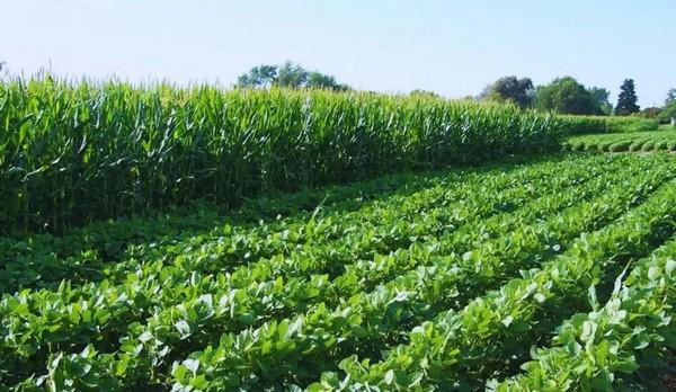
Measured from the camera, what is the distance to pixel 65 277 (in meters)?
4.61

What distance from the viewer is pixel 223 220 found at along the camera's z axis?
6797 mm

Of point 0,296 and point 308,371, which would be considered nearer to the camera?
point 308,371

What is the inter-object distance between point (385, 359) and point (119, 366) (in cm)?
112

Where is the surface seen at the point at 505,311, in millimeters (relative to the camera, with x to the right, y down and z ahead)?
(839, 579, 3152)

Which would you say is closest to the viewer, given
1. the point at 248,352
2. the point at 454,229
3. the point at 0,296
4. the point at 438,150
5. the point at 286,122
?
the point at 248,352

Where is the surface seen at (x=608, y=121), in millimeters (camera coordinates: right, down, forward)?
(20267, -5604, 47000)

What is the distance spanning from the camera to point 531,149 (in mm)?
19672

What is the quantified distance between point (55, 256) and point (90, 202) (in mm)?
2304

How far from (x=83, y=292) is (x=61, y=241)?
1.97m

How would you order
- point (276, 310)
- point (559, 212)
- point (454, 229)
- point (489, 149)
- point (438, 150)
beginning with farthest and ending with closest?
1. point (489, 149)
2. point (438, 150)
3. point (559, 212)
4. point (454, 229)
5. point (276, 310)

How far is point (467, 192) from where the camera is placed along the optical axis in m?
8.55

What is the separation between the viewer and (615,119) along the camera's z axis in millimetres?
48594

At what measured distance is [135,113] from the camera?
24.9ft

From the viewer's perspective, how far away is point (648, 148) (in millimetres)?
26266

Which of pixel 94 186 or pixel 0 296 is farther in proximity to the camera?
pixel 94 186

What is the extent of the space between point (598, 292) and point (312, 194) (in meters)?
4.49

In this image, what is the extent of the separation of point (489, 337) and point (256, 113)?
20.2 feet

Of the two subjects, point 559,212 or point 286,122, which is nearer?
point 559,212

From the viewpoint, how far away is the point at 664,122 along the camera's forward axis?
246ft

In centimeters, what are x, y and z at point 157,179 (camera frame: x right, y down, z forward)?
(-215, -19, 748)

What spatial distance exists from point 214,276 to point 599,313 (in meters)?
2.77

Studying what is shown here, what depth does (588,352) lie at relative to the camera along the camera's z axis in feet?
8.82
